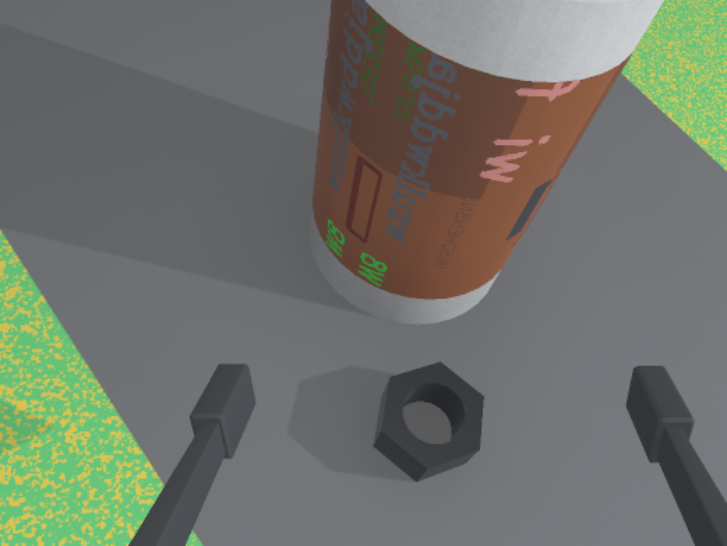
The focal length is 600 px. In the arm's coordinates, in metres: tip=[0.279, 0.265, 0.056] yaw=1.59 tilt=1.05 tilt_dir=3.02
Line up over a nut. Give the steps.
Nut: at (437, 394)
Where the gripper would land if it went straight down: (384, 471)
Gap right in the picture ≈ 0.012 m
Gap up in the picture ≈ 0.020 m
Picture right, in the arm's axes = (cos(yaw), sin(yaw)) = (cos(1.59), sin(1.59)) = (-0.019, 1.000)
Picture up, in the arm's axes = (-sin(yaw), cos(yaw)) = (-1.000, -0.019)
Move = gap right · picture right + gap up · picture up = 0.012 · (-0.019, 1.000) + 0.020 · (-1.000, -0.019) = (-0.020, 0.012) m
New position = tip + move = (0.279, 0.265) + (-0.020, 0.012) = (0.259, 0.277) m
Length of the move = √((-0.020)² + 0.012²) = 0.023 m
Already lined up (within 0.02 m)? 0.023 ≥ 0.02, so no
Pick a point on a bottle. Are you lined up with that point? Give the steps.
Bottle: at (451, 137)
Where the gripper would land if it went straight down: (384, 471)
Gap right in the picture ≈ -0.002 m
Gap up in the picture ≈ 0.045 m
Picture right, in the arm's axes = (cos(yaw), sin(yaw)) = (cos(1.59), sin(1.59)) = (-0.019, 1.000)
Picture up, in the arm's axes = (-sin(yaw), cos(yaw)) = (-1.000, -0.019)
Move = gap right · picture right + gap up · picture up = -0.002 · (-0.019, 1.000) + 0.045 · (-1.000, -0.019) = (-0.045, -0.003) m
New position = tip + move = (0.279, 0.265) + (-0.045, -0.003) = (0.234, 0.262) m
Length of the move = √((-0.045)² + (-0.003)²) = 0.045 m
Lined up (within 0.02 m)? 0.045 ≥ 0.02, so no
